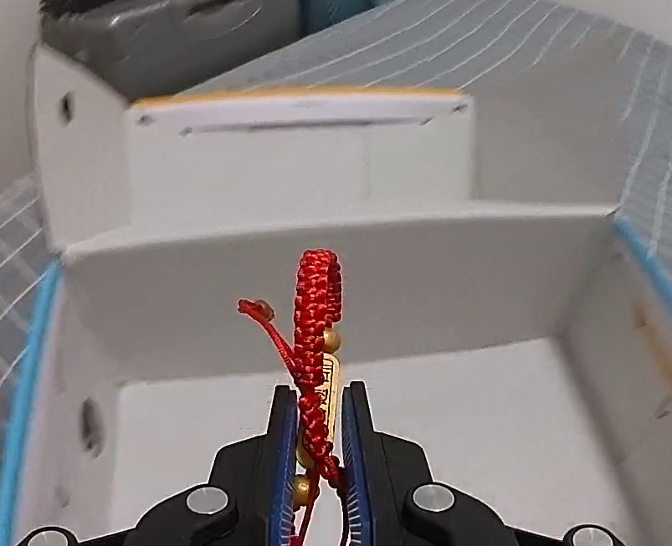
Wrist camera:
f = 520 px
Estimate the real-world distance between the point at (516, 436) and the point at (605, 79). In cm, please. 24 centimetres
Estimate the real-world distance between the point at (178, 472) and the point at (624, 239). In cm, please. 31 centimetres
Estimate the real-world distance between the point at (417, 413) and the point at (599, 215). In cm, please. 17 centimetres
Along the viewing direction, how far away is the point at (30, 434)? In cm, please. 18 centimetres
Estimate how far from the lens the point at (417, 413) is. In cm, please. 32 centimetres
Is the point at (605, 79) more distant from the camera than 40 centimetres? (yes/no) no
